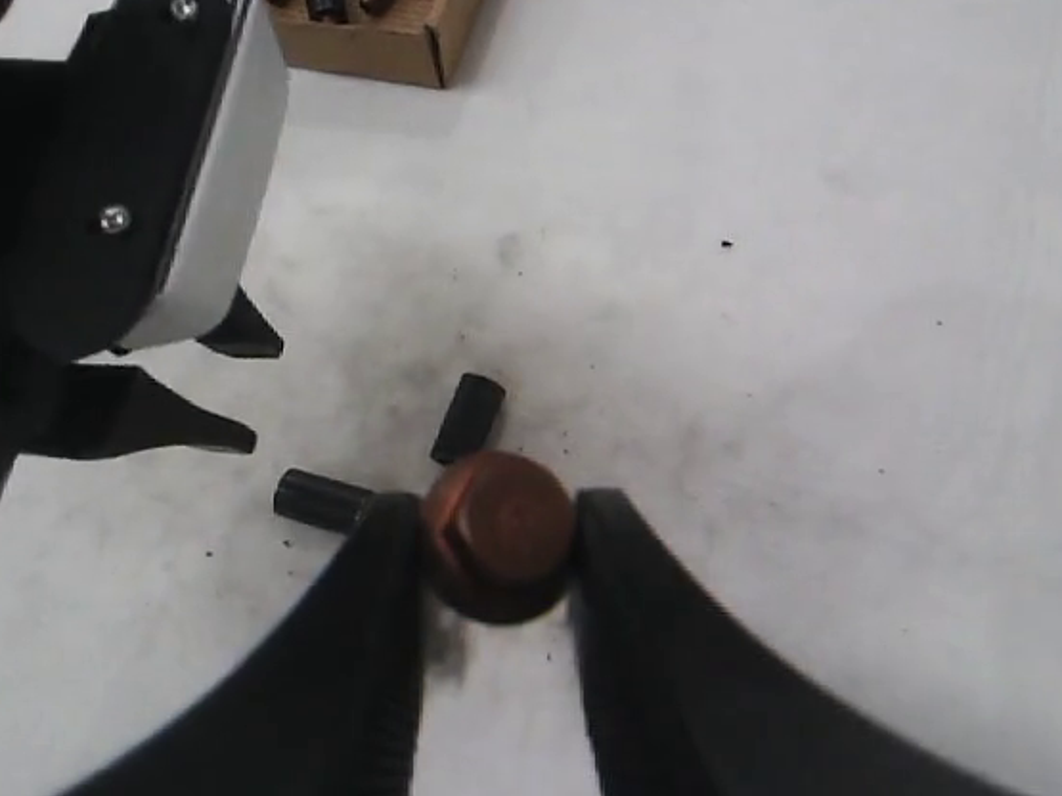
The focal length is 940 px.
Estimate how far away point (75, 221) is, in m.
0.160
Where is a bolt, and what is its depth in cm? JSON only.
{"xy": [496, 538], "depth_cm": 10.5}
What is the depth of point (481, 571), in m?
0.104
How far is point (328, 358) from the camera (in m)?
0.375
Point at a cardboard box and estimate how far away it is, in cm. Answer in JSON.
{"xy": [368, 43], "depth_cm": 40.7}
